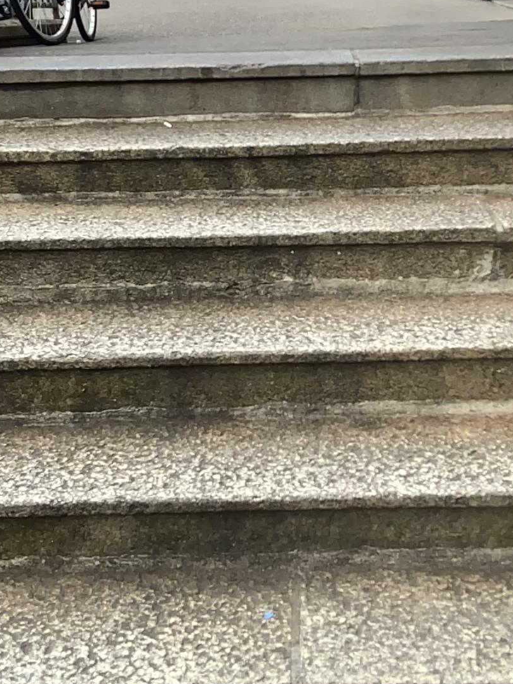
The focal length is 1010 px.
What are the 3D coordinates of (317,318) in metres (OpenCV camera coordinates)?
(0.15, -0.06, 2.43)

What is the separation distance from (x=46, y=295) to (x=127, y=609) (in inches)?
35.5

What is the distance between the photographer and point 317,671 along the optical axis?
185cm

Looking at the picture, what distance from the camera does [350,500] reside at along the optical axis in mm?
2113

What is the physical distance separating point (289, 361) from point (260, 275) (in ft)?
1.07

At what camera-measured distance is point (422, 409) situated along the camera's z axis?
2.30m

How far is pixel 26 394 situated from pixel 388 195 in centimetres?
111

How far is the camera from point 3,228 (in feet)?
8.84

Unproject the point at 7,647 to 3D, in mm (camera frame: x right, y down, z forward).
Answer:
(-455, 558, 1935)

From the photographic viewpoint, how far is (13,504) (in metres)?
2.16

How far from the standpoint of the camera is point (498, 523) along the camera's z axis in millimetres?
2127

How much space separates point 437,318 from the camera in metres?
2.40

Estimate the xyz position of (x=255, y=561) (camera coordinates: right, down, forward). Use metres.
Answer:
(0.00, 0.44, 2.09)

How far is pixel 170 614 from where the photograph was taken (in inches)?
78.2

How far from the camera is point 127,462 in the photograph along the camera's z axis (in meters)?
2.23
